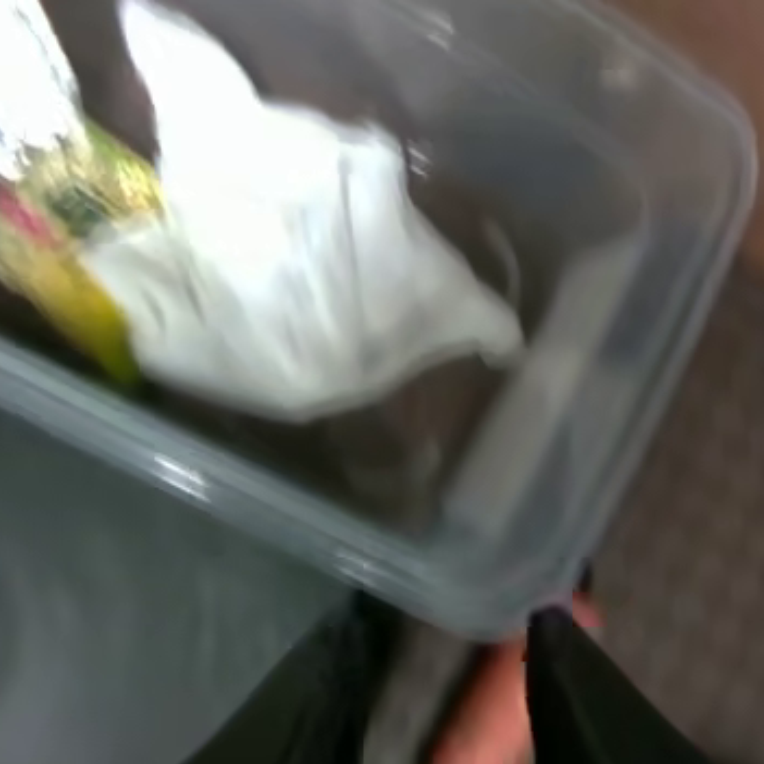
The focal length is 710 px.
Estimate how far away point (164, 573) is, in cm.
21.6
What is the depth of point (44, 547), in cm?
20.9
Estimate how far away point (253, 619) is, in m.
0.221
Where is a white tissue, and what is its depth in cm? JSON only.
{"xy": [294, 292], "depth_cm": 21.2}
